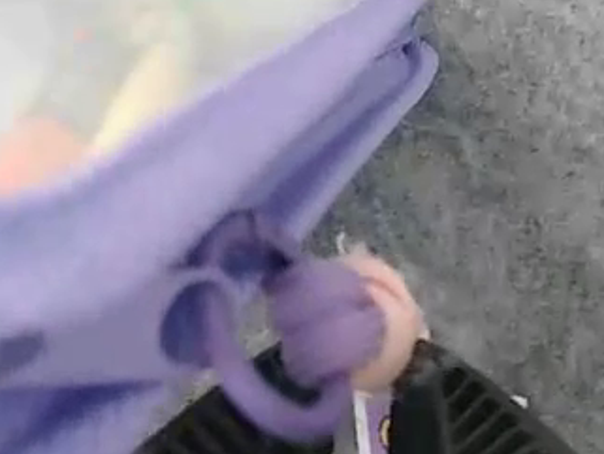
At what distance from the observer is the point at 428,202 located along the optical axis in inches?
8.29

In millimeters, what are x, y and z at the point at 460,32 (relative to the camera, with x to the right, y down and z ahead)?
(42, -52, 223)

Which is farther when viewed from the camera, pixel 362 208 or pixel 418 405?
pixel 362 208

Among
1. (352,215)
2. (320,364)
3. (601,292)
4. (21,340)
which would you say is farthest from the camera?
(352,215)

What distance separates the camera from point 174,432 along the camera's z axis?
10.7 centimetres

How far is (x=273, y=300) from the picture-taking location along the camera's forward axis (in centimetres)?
12.2

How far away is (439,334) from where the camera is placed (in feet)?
0.66

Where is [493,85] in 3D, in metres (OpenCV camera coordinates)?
(0.050, -0.037, 0.216)

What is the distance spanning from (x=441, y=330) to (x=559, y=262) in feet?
0.11

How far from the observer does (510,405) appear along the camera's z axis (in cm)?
11.3

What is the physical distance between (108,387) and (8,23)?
0.16 meters

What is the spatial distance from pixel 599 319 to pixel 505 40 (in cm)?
7.8

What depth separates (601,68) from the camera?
8.27 inches

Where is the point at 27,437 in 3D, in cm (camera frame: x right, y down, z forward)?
(-2.8, 2.1, 9.2)

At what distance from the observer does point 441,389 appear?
0.12 m

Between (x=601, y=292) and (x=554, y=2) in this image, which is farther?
(x=554, y=2)

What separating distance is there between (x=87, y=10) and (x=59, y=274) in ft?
0.52

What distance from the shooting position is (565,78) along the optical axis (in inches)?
8.33

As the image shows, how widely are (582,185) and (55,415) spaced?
14.7 centimetres

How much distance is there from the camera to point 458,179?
210 mm

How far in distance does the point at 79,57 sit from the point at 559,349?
139 mm

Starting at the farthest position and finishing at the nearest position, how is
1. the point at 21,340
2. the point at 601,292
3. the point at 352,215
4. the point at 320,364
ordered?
the point at 352,215, the point at 601,292, the point at 320,364, the point at 21,340
